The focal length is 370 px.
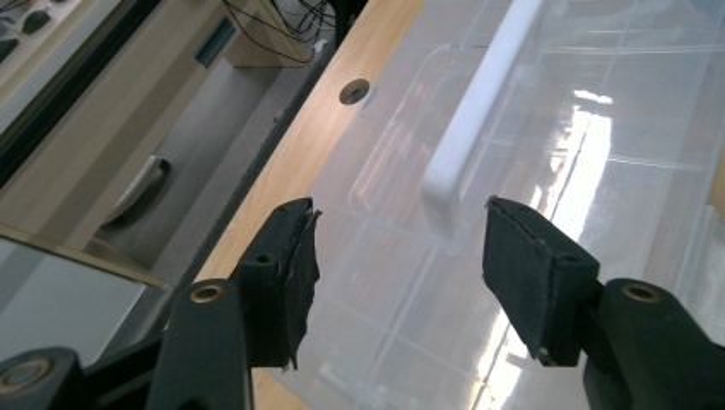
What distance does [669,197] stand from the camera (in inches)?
11.57

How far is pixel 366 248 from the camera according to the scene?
40.6cm

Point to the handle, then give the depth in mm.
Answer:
(476,118), 141 mm

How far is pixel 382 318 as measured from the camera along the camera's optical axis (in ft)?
1.18

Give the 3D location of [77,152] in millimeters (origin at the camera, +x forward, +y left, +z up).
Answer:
(1152, 894, 161)

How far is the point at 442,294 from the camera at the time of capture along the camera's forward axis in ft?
1.13

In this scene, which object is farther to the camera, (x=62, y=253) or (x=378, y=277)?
(x=62, y=253)

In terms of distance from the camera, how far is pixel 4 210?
3.437 feet

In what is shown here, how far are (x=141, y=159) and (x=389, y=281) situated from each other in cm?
125.3

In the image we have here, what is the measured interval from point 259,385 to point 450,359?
0.20 metres

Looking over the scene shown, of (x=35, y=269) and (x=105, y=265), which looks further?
(x=105, y=265)

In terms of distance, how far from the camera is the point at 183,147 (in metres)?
1.88

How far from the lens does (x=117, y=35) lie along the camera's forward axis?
2.897 ft

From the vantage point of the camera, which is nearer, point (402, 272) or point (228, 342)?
point (228, 342)

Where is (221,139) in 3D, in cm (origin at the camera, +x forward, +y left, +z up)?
(176.7, 67.6, 31.1)

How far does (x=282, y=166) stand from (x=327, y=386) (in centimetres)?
30.4

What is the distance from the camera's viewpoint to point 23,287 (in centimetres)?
109.3

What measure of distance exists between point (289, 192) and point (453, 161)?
1.272ft
